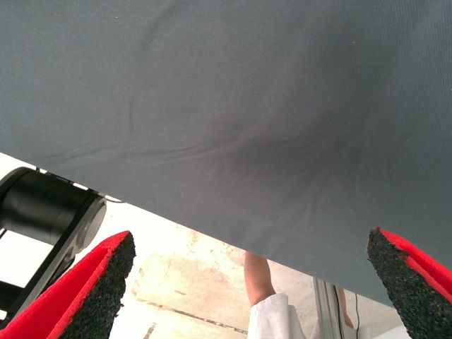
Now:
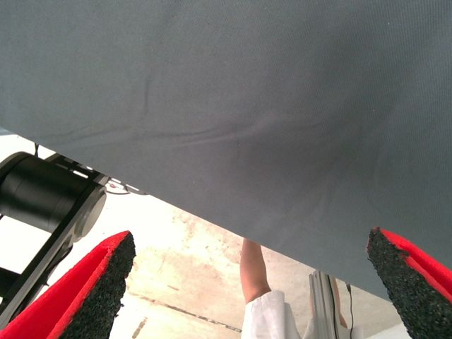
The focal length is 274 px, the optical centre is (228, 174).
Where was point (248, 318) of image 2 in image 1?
[253, 322]
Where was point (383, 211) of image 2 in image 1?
[368, 217]
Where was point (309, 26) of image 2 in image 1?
[280, 47]
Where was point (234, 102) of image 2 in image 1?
[214, 119]
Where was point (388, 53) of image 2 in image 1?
[358, 69]
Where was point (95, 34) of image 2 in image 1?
[78, 62]
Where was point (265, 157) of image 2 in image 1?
[248, 170]
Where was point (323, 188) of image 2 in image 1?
[308, 198]
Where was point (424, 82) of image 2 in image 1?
[394, 95]
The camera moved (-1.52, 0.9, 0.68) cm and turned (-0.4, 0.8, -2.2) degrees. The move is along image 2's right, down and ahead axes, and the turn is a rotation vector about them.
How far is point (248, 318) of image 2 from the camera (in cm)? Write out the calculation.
Match in image 1: (253, 322)
Lens distortion: small
Without the rotation = (253, 322) rotated by (0.4, -0.8, 2.2) degrees = (243, 320)
Disparity in x = 243 - 248 = -5 px, too small to triangulate
Estimated depth ≈ 92.5 cm
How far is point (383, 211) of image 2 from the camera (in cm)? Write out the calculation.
Match in image 1: (368, 217)
Lens distortion: small
Without the rotation = (368, 217) rotated by (0.4, -0.8, 2.2) degrees = (361, 220)
Disparity in x = 361 - 383 = -22 px
Pixels from centre = 361 - 228 = 133 px
Depth = (focal length * move right - pixels from centre * move ahead) / disparity = (274 * (-1.52) - 133 * 0.68) / (-22) = (-416.48 - 90.44) / (-22) = -506.92 / (-22) = 23.0 cm
